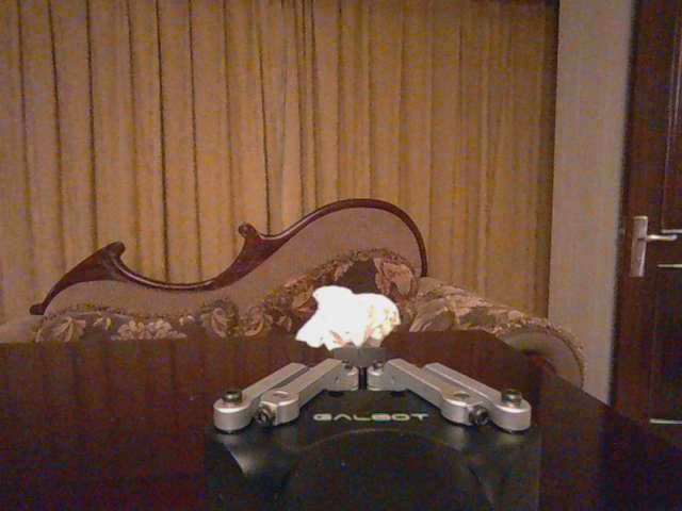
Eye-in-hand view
| excess range of point (x=212, y=80) relative to point (x=617, y=31) (meters) | 0.56 |
| closer to camera (point (x=25, y=137) vs point (x=629, y=245)) | point (x=629, y=245) |
| viewer distance to point (x=17, y=160) (meters) | 2.16 |
| point (x=404, y=134) depth value (meters) | 2.41 |
